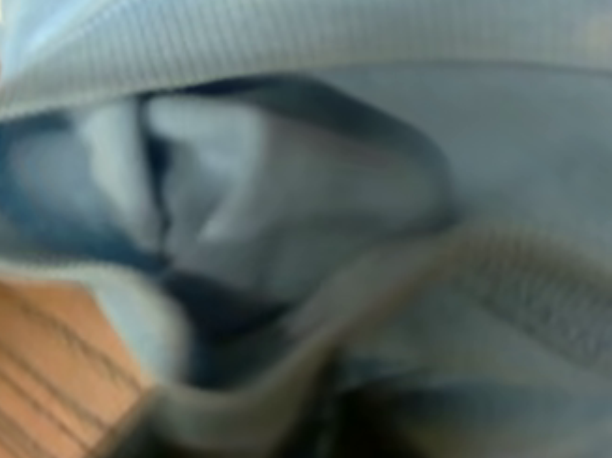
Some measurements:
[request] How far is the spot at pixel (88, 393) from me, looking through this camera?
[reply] 15.7 centimetres
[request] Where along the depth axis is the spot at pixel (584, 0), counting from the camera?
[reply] 7.5 centimetres
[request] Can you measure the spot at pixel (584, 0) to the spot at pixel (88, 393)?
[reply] 14.1 centimetres
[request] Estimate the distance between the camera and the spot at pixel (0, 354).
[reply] 16.2 centimetres
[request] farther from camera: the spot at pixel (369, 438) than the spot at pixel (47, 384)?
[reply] No
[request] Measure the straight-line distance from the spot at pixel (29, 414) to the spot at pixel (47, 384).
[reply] 1.1 centimetres
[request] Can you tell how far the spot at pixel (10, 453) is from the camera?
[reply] 16.4 centimetres
